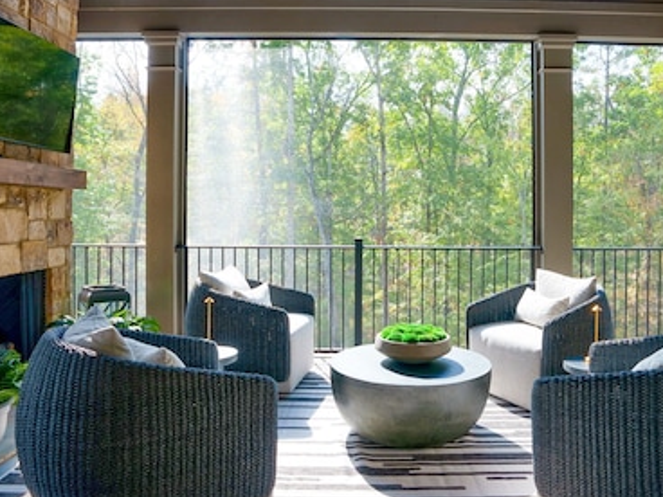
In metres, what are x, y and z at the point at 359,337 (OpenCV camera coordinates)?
(0.23, 0.69, 4.70)

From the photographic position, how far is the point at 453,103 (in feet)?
19.2

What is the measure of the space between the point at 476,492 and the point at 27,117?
290 cm

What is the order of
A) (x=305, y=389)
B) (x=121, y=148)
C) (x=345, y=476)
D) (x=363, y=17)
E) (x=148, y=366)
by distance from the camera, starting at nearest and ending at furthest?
1. (x=148, y=366)
2. (x=345, y=476)
3. (x=305, y=389)
4. (x=363, y=17)
5. (x=121, y=148)

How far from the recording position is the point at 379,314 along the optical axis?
682cm

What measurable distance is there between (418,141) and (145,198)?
2789 millimetres

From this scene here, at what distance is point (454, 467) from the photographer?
2626mm

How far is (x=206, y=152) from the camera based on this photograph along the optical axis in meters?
5.07

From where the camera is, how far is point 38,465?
1.94 meters

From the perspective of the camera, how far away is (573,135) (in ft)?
15.3

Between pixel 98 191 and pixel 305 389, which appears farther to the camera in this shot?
pixel 98 191

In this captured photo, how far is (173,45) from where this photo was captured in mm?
4618

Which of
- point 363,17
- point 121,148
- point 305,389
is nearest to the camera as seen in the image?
point 305,389

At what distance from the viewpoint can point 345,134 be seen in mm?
5914

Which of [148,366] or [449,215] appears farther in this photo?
[449,215]

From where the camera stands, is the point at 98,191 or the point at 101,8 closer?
the point at 101,8

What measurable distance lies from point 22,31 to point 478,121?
4.12 metres

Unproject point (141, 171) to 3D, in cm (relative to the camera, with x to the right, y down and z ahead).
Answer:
(-174, -71, 550)

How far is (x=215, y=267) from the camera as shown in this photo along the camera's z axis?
206 inches

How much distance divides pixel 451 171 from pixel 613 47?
1949 millimetres

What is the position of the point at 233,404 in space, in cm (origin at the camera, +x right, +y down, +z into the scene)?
(-32, 51, 205)

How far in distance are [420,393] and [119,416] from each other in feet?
4.29

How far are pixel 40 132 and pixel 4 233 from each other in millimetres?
606
